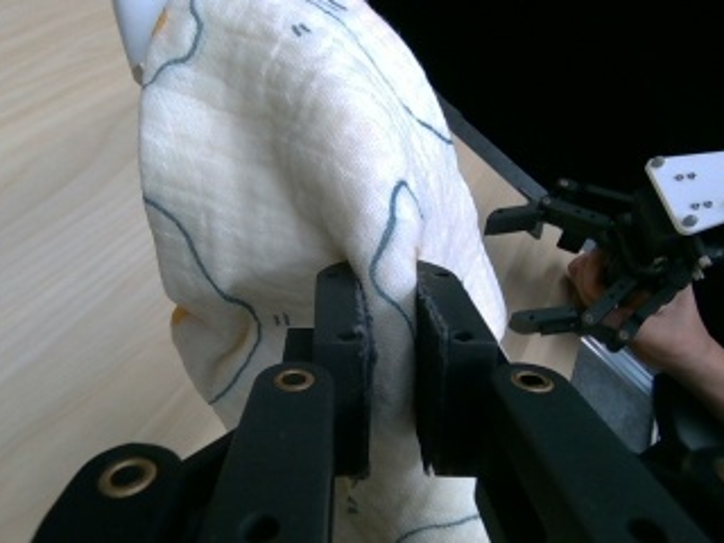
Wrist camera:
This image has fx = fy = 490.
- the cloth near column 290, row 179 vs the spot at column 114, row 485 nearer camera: spot at column 114, row 485
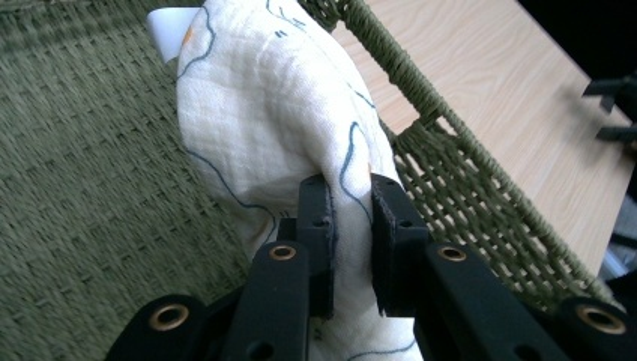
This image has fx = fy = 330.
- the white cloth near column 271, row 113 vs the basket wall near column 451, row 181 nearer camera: white cloth
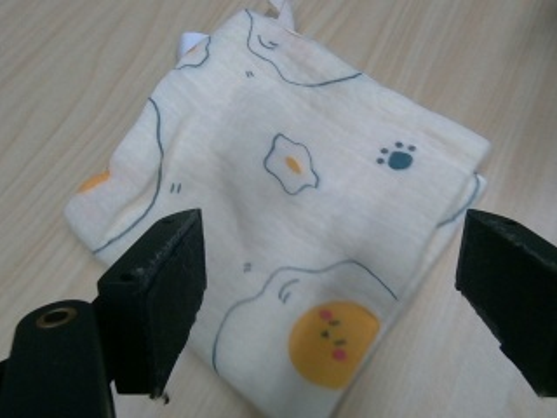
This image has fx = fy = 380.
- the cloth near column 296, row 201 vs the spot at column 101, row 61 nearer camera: cloth near column 296, row 201
